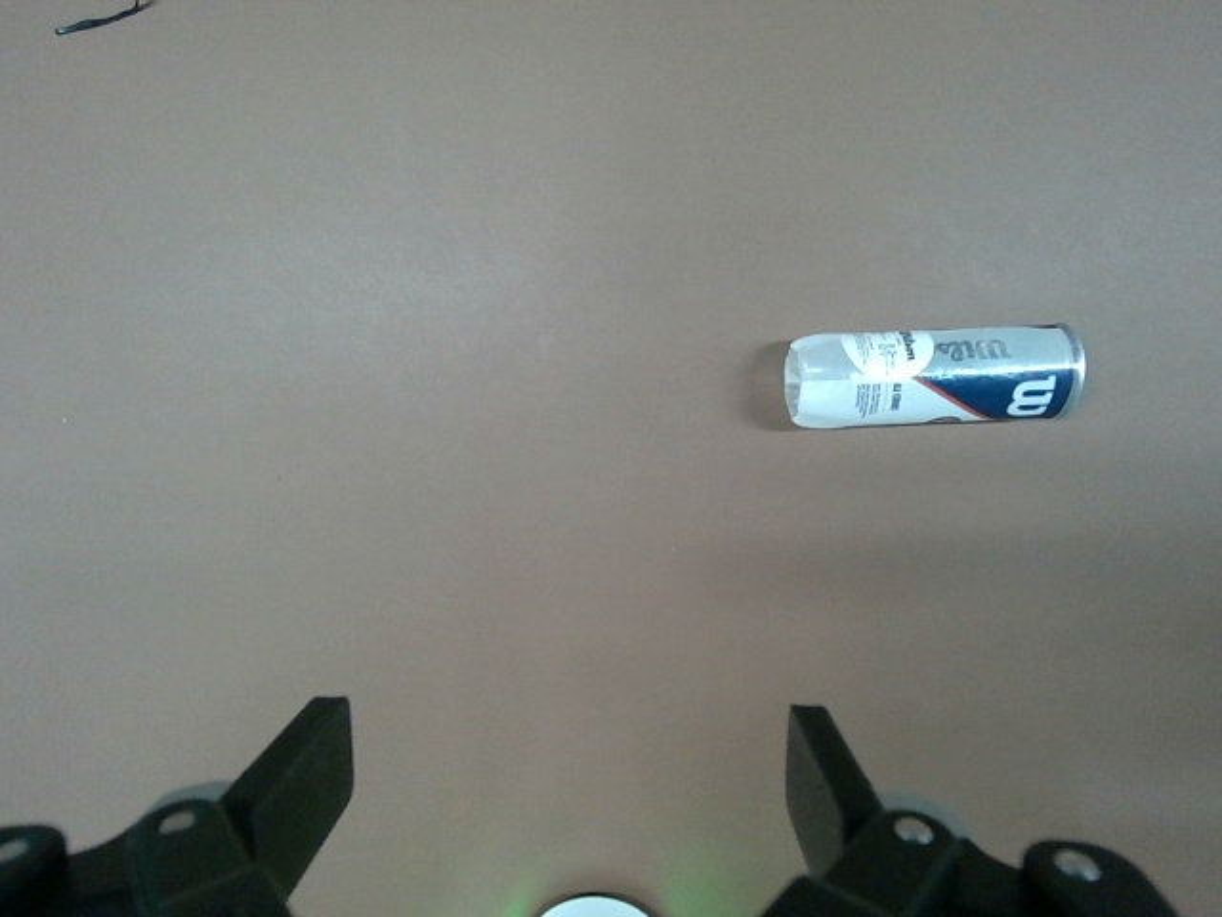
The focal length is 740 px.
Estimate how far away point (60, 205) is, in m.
0.627
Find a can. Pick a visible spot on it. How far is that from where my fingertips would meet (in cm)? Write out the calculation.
Where the fingertips would meet: at (570, 746), depth ≈ 16.4 cm
Can: at (1024, 371), depth ≈ 55.6 cm
Ahead = object depth - fingertip depth = 55.6 - 16.4 = 39.2 cm
Right of the fingertips ≈ 31.8 cm
Down from the fingertips ≈ -13.4 cm
Total distance = √(ahead² + right² + down²) = √(39.2² + 31.8² + (-13.4)²) = 52.2 cm
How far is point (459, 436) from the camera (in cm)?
64.8
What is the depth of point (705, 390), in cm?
63.7
